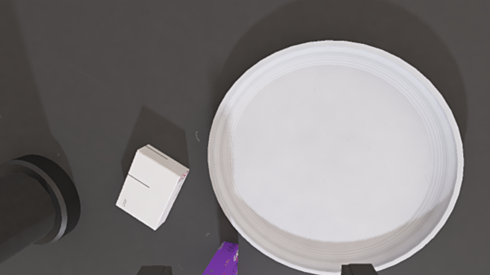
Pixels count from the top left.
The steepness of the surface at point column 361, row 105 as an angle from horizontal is 0°.
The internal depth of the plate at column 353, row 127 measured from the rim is 1.1 cm.
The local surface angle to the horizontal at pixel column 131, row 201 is 0°.
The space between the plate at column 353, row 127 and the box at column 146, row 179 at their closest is 2.4 cm.
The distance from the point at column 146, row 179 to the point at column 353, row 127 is 16.9 cm.
